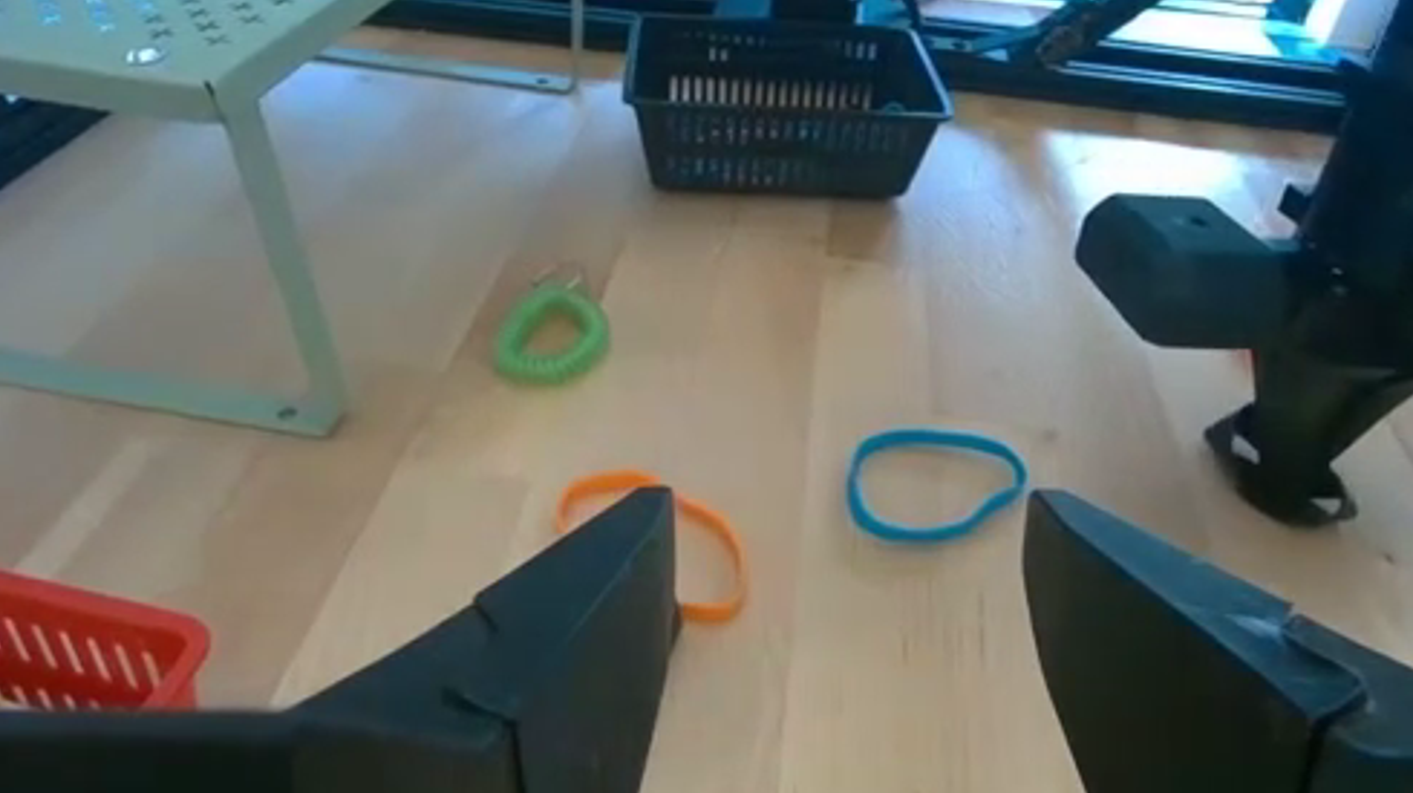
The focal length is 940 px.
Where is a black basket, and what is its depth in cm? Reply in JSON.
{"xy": [756, 76], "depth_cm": 52.9}
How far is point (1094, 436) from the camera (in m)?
0.358
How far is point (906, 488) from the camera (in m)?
0.331
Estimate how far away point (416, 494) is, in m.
0.311
